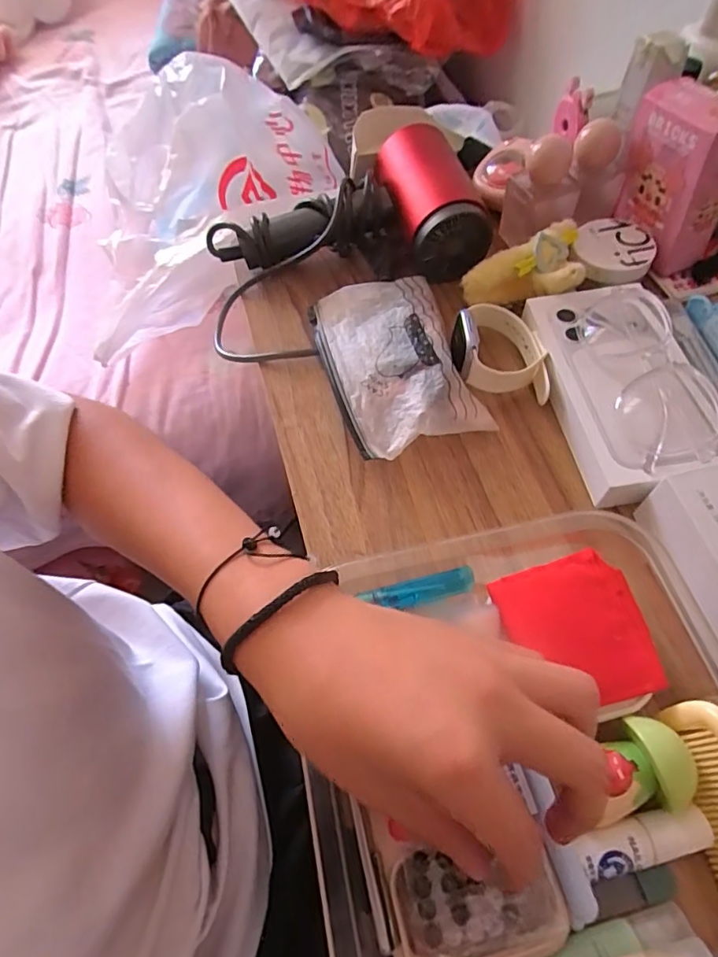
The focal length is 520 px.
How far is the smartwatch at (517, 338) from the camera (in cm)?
38.6
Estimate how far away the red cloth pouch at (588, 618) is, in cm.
26.9
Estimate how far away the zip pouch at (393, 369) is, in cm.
39.8
